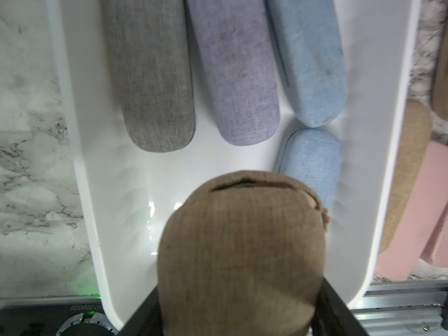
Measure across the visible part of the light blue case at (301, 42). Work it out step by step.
Actual size ~ 5.5 cm
Endpoints: (278, 47), (339, 34)
Size in the image = sqrt((339 - 278)**2 + (47 - 34)**2) = 62 px
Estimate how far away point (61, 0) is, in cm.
12.2
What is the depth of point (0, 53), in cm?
18.6
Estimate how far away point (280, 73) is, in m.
0.208
